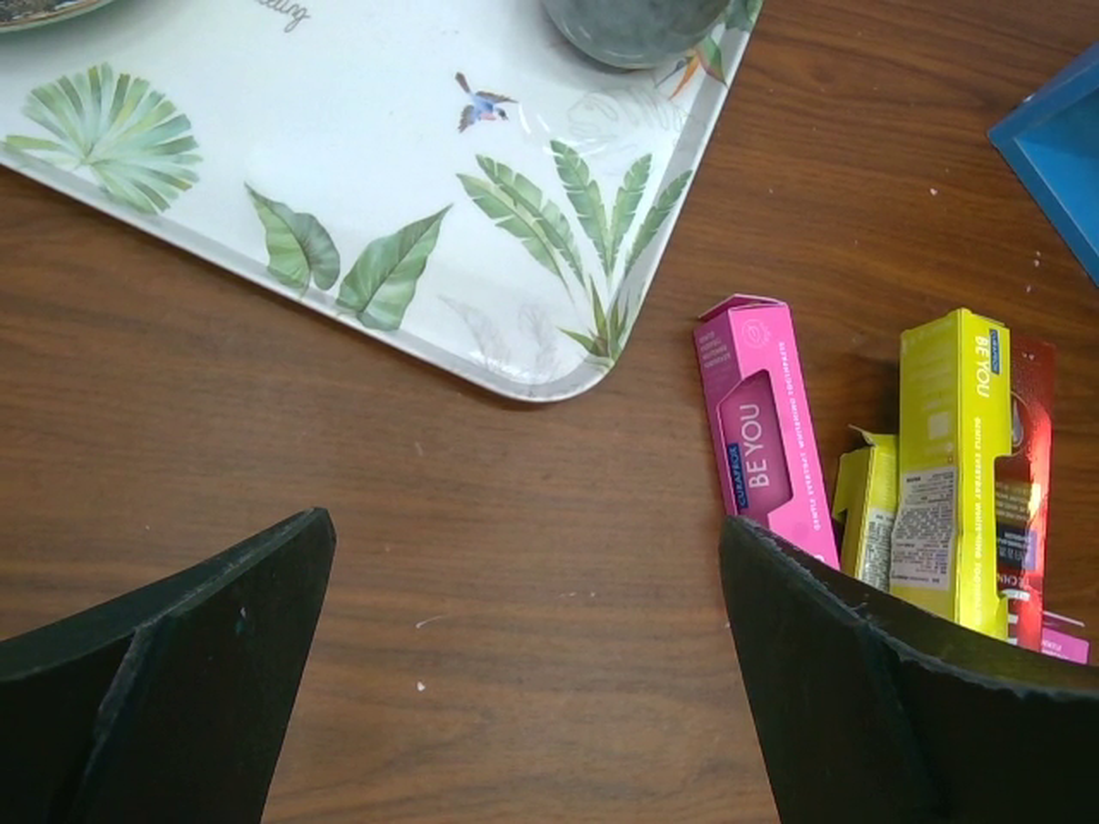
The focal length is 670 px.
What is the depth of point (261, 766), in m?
0.112
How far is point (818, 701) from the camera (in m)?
0.094
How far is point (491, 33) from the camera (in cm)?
33.4
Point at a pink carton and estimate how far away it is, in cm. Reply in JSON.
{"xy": [752, 387], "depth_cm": 31.7}
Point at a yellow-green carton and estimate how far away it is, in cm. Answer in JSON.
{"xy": [955, 359], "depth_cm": 30.0}
